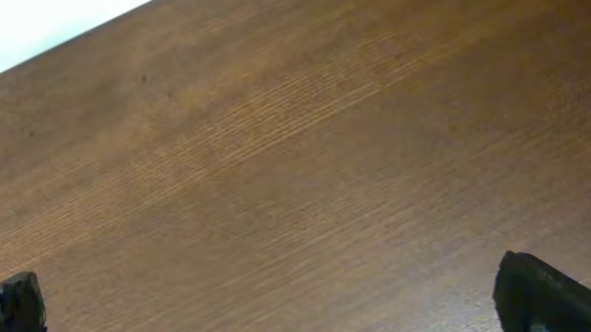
Is the spot at pixel column 201, row 91 nearer to the point the photo was taken from than the spot at pixel column 531, row 282? No.
Is the spot at pixel column 547, row 289 nearer to the point the photo was taken from than the spot at pixel column 365, row 200? Yes.
Is the spot at pixel column 1, row 68 nearer to the point the photo was taken from than the spot at pixel column 503, row 302? No.
